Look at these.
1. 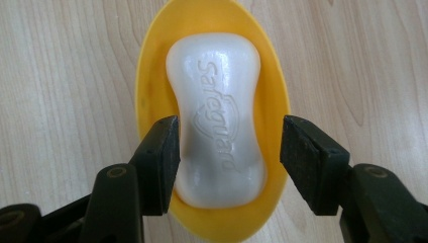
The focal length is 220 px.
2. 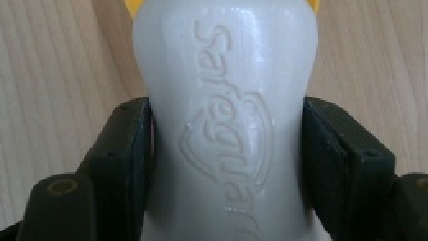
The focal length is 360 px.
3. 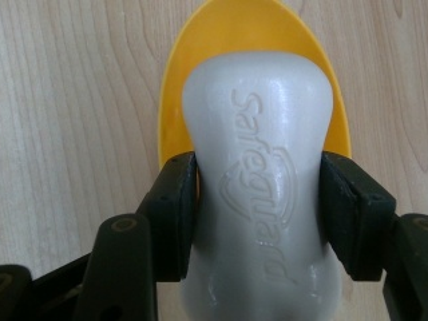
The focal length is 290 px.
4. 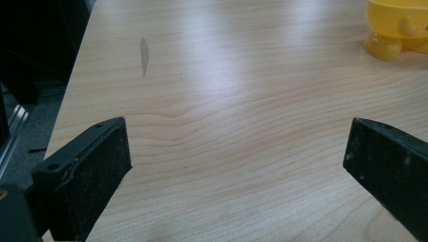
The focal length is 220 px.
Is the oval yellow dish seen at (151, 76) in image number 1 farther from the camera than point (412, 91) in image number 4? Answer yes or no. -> No
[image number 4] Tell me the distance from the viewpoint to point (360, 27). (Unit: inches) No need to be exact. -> Approx. 13 in
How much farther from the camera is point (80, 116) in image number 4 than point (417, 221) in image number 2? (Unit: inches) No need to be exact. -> 5 in
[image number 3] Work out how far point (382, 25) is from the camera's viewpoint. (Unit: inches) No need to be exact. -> Approx. 7 in
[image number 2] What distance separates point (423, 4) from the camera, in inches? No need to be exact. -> Approx. 8 in
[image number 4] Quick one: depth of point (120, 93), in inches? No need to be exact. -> Approx. 9 in
